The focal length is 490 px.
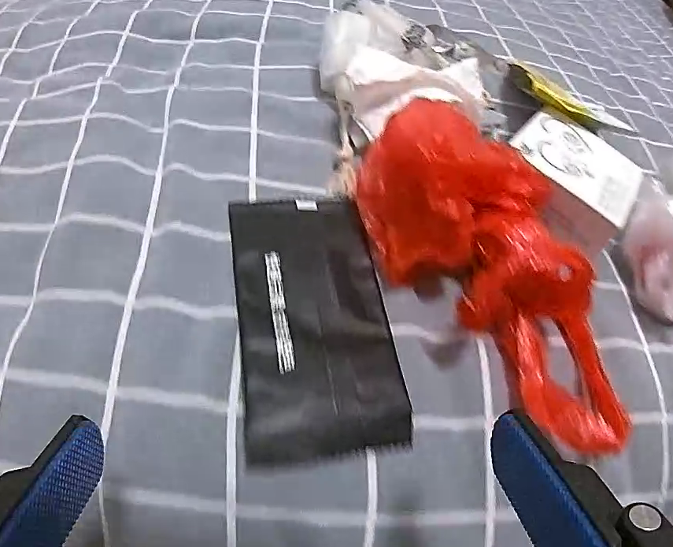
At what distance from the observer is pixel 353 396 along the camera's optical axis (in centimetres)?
17.0

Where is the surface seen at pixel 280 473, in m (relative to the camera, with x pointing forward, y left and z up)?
(0.156, 0.018, -0.069)

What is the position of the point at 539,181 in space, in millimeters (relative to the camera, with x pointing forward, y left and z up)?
(203, -92, 41)

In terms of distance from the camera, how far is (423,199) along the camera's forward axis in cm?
17.7

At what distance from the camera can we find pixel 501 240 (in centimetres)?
18.5

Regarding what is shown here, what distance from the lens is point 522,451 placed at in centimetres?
9.8

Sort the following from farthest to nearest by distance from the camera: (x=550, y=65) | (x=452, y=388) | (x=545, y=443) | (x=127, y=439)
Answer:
(x=550, y=65) → (x=452, y=388) → (x=127, y=439) → (x=545, y=443)

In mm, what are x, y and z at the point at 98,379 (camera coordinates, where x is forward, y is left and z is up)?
(160, 87, -39)

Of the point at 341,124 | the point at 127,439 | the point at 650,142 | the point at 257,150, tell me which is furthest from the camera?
the point at 650,142

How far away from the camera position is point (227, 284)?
18.8 cm

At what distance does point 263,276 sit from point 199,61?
178 millimetres

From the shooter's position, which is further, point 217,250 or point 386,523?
point 217,250

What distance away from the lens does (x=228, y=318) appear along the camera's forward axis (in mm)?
179

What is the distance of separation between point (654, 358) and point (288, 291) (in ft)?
0.60

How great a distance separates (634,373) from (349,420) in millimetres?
141

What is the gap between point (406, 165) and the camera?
180 mm

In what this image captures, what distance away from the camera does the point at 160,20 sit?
1.011 feet

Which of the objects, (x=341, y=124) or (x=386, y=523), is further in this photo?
(x=341, y=124)

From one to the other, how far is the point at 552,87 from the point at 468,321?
0.21 meters

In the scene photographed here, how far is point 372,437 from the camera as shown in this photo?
0.17m

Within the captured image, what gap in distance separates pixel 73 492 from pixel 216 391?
0.08 m

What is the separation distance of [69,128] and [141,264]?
0.11m
